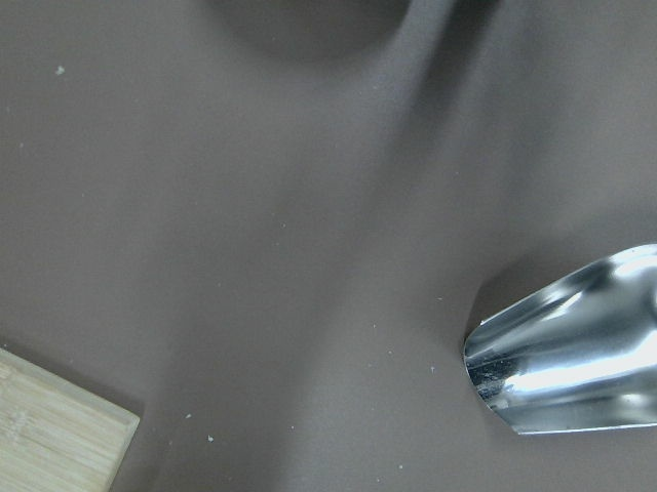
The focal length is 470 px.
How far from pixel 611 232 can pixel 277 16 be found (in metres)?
0.245

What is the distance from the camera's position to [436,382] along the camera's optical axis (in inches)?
11.52

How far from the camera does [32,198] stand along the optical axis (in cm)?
30.0

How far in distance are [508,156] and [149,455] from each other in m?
0.291

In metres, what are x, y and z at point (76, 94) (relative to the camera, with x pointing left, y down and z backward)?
(0.160, -0.095, -0.299)

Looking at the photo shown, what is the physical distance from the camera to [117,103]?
29.8 cm

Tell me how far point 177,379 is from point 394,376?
0.445 feet

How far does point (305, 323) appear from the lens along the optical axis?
0.295 meters

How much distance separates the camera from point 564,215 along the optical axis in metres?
0.291

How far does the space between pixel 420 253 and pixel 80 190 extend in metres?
0.217

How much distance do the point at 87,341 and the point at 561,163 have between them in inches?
12.39

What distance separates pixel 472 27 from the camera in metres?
0.293

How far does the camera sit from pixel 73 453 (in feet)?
0.929

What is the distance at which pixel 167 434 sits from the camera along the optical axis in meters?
0.297

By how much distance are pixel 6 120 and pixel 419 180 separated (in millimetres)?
263

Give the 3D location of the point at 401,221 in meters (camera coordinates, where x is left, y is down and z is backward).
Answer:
(-0.045, -0.014, -0.293)

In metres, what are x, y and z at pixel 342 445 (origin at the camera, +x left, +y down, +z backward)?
(-0.008, 0.125, -0.294)

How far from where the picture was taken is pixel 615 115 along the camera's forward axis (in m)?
0.290
